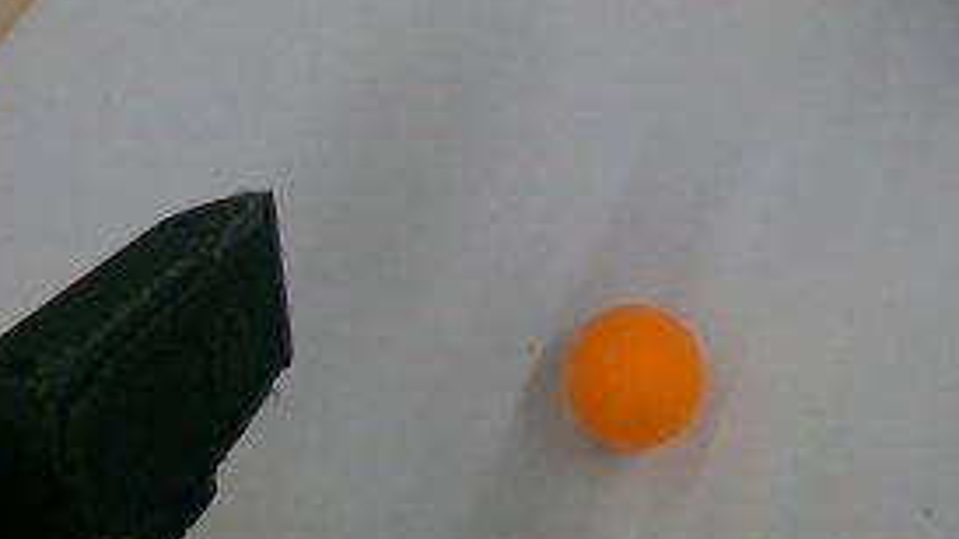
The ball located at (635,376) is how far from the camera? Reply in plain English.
20.7 centimeters or so.
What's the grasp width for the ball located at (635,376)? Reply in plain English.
About 4.0 centimeters, judging by the image.
